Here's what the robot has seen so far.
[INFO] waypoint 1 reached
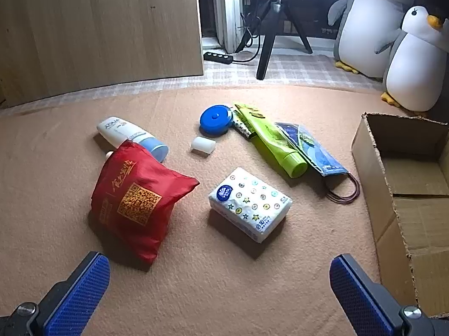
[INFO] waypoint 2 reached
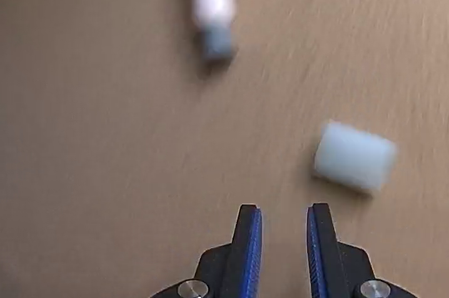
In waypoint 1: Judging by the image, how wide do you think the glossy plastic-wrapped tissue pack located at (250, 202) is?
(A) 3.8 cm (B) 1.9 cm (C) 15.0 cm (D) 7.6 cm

(D) 7.6 cm

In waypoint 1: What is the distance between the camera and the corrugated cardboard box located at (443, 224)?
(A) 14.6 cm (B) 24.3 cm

(B) 24.3 cm

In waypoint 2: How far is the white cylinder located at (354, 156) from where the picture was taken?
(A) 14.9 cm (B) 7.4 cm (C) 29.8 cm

(A) 14.9 cm

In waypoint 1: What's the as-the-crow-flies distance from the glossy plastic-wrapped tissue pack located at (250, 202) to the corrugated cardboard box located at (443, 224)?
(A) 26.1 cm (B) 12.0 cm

(A) 26.1 cm

